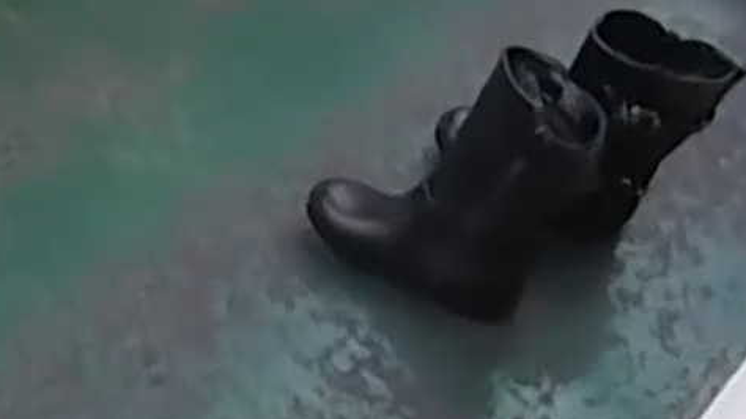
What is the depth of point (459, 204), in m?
0.73
